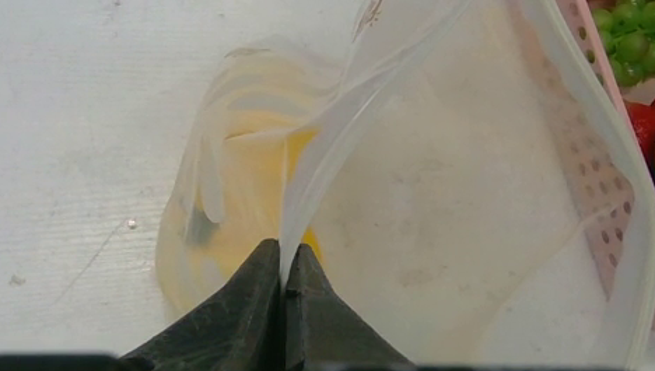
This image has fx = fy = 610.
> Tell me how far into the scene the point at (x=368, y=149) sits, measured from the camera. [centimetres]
39.8 centimetres
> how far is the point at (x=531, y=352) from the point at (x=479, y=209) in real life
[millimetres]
96 millimetres
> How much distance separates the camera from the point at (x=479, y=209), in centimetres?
40.2 centimetres
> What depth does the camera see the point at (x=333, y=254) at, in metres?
0.381 metres
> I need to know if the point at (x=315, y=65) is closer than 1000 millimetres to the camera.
Yes
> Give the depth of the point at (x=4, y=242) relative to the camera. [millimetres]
350 millimetres
